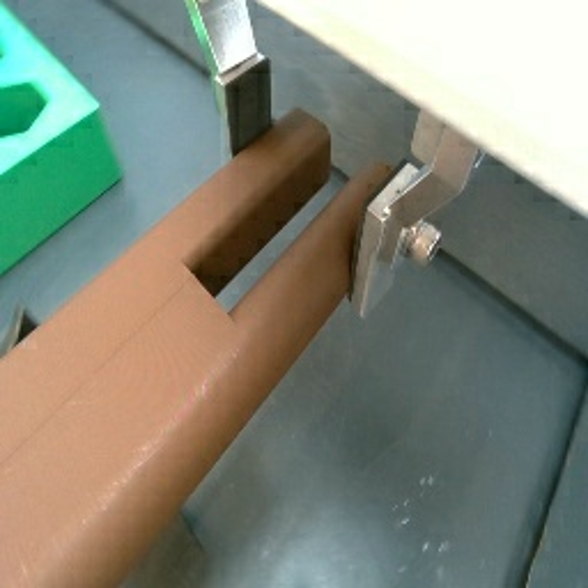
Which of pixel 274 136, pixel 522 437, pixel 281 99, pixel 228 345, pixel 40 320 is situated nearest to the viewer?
pixel 228 345

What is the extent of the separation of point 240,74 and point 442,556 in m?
0.196

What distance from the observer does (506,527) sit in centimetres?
18.6

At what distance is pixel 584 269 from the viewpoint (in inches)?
8.39

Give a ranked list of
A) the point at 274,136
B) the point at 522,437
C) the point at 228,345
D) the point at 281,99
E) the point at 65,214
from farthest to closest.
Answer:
the point at 281,99 → the point at 65,214 → the point at 522,437 → the point at 274,136 → the point at 228,345

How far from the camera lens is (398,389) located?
0.217m

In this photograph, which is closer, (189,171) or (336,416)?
(336,416)

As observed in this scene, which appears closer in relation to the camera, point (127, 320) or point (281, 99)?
point (127, 320)

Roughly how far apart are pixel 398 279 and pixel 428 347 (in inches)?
1.67

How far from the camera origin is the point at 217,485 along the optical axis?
0.193 meters

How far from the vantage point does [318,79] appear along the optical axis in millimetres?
287

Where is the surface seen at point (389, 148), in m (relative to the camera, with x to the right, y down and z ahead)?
(0.075, -0.081, 0.264)

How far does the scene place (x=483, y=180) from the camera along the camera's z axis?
0.773ft

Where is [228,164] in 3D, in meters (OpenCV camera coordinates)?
(-0.024, -0.040, 0.148)

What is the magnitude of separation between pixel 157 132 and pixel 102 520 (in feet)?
0.927

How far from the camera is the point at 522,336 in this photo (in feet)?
0.765

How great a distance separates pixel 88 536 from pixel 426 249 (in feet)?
0.352

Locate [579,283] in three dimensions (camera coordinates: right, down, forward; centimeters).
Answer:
(17.7, -0.5, 21.5)

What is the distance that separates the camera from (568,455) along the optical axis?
0.630 ft

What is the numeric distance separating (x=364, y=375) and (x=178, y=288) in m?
0.138

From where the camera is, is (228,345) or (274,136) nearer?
(228,345)

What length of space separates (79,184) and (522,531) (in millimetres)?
326

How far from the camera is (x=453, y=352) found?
22.8 cm
